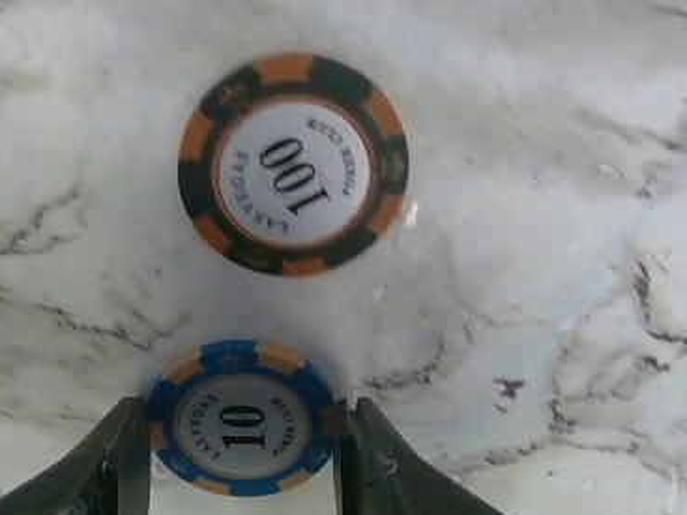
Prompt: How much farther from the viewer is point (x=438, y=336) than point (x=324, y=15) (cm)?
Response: 3.2 cm.

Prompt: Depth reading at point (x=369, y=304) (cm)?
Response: 14.5 cm.

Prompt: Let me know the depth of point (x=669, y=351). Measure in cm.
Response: 15.9 cm.

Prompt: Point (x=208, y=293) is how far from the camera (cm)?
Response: 14.0 cm.

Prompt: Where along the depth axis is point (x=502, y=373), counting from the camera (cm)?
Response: 15.7 cm.

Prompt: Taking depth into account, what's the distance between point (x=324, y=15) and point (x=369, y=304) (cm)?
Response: 5.4 cm.

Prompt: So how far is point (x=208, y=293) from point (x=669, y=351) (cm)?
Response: 9.8 cm.

